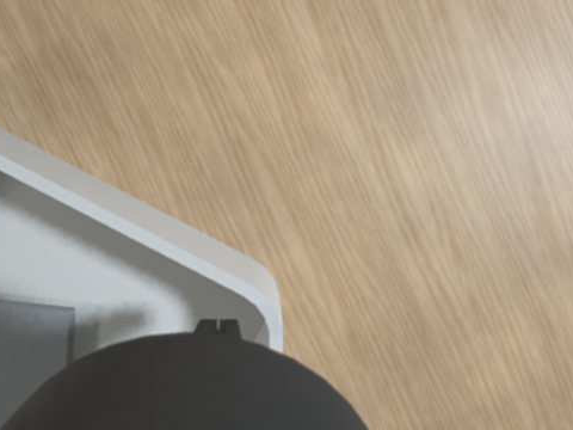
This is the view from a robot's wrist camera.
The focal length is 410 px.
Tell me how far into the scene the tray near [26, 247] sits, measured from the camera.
7.8 in
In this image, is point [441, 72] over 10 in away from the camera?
no
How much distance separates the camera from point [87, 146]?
7.8 in
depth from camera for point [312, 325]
8.3 in
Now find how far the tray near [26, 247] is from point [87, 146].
2.3 in
